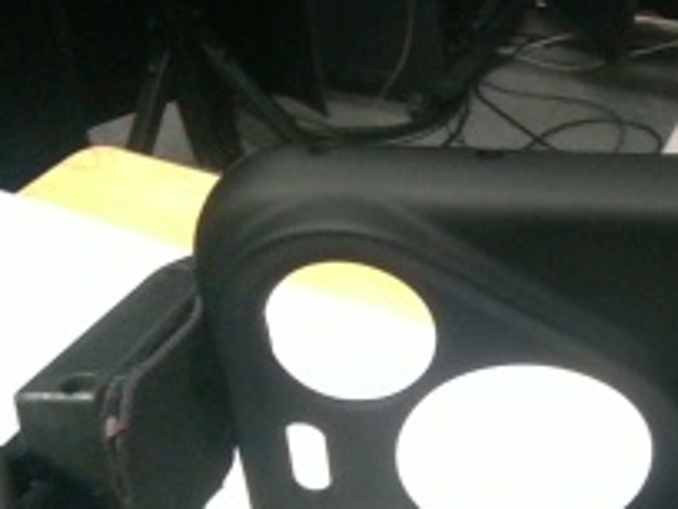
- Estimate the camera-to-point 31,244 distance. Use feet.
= 1.7
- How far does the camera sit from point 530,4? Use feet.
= 6.8
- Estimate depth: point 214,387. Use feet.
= 0.3
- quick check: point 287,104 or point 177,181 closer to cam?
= point 177,181
